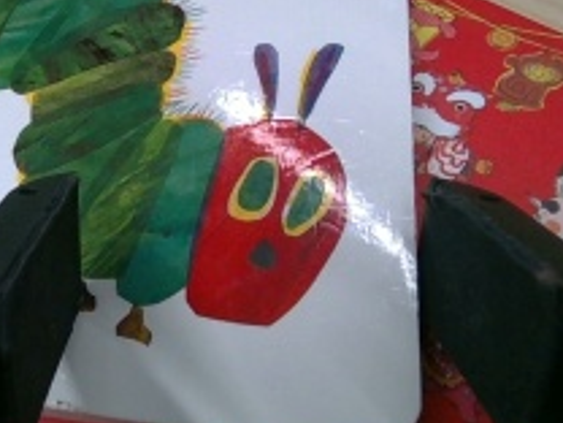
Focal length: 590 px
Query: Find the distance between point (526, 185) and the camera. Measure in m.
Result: 0.123
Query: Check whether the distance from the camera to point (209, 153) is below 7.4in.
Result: Yes
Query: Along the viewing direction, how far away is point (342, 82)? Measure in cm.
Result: 11.6
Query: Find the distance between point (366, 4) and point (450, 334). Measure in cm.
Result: 7.8
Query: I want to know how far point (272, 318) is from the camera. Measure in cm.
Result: 9.1
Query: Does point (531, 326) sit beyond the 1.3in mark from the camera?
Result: Yes
